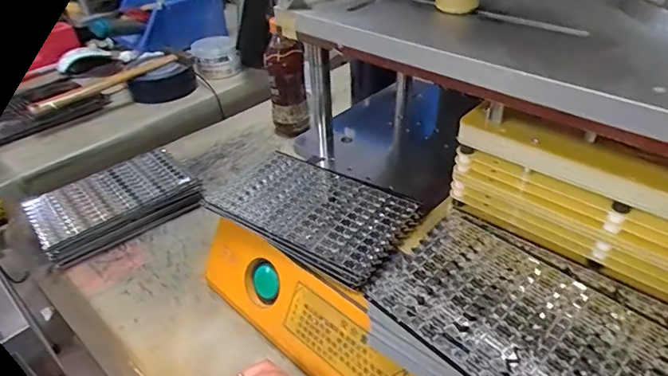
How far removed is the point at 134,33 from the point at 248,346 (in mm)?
781

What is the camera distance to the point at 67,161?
0.738 meters

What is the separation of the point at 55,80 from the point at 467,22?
91.8 centimetres

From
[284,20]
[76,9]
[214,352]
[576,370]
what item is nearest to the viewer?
[576,370]

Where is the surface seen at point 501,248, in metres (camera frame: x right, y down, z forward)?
(0.126, 0.045, 0.340)

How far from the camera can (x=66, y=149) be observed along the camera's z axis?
745mm

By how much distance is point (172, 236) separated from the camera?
1.939ft

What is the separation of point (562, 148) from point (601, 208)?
0.160 feet

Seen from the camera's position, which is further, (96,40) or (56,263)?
(96,40)

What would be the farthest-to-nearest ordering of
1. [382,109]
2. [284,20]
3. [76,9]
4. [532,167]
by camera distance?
1. [76,9]
2. [382,109]
3. [284,20]
4. [532,167]

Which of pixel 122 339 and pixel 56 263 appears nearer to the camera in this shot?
pixel 122 339

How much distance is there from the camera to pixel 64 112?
31.28 inches

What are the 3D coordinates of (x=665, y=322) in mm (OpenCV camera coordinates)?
(210, 85, 288)

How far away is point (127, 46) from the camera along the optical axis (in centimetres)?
103.6

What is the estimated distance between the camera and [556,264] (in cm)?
32.9

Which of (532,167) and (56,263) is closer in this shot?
(532,167)

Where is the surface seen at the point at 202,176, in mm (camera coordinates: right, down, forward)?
(-200, -18, 690)

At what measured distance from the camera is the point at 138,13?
97.9 cm

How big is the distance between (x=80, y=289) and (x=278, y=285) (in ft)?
0.813

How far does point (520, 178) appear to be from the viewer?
0.347 metres

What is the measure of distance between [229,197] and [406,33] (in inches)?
9.67

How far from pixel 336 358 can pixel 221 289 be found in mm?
162

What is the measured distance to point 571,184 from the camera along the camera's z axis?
12.59 inches
